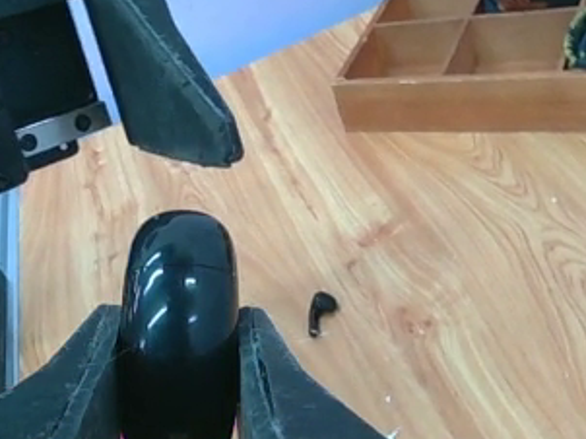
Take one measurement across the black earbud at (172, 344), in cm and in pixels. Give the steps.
Real span ~ 2.0 cm
Edge pixels: (117, 344), (237, 344)
Span in pixels = 237 - 117 = 120 px
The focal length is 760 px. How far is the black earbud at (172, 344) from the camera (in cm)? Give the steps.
Depth = focal length * real span / span in pixels = 760 * 2.0 / 120 = 12.7 cm
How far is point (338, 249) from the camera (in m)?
0.540
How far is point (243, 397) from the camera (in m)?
0.108
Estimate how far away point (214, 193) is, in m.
0.647
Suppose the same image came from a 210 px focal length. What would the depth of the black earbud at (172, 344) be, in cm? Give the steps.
Depth = focal length * real span / span in pixels = 210 * 2.0 / 120 = 3.5 cm
